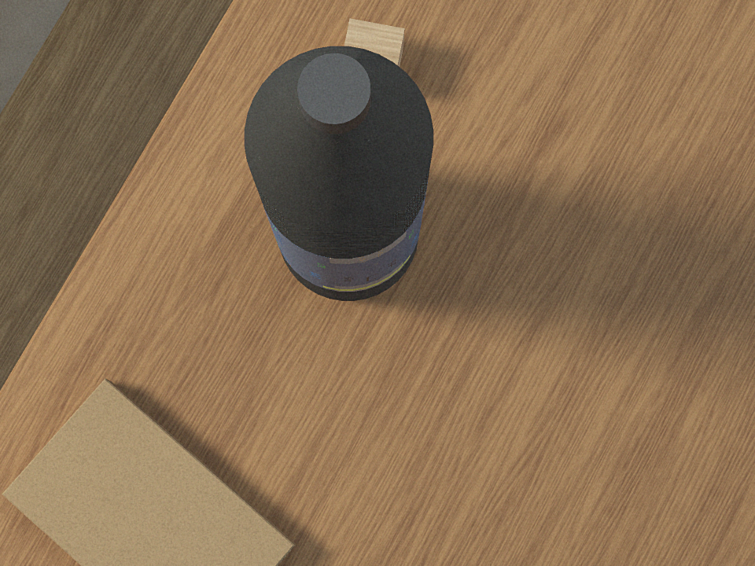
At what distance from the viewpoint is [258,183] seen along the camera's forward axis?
0.660 meters

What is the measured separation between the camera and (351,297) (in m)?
0.873

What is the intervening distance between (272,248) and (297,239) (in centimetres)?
18.2

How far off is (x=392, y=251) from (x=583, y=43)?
238 millimetres

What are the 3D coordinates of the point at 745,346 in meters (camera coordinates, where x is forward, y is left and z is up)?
(0.884, -0.226, -0.039)

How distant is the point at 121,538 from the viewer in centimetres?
84.5

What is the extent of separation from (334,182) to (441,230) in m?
0.270

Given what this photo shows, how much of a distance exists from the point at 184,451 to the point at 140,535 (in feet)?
0.181

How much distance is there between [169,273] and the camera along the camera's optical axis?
89.0 centimetres

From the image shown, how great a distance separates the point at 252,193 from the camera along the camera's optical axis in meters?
0.898

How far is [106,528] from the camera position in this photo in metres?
0.846

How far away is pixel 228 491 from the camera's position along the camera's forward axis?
2.787 feet

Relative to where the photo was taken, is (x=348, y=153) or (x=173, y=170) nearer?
(x=348, y=153)

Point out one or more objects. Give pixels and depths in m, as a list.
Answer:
- bottle (341, 167): 0.624 m

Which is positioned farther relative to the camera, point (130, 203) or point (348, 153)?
point (130, 203)

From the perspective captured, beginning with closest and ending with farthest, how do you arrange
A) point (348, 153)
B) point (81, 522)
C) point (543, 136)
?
point (348, 153)
point (81, 522)
point (543, 136)

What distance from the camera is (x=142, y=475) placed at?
33.50 inches

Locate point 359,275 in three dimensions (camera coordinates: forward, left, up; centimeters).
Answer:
(79.3, 1.0, 0.4)
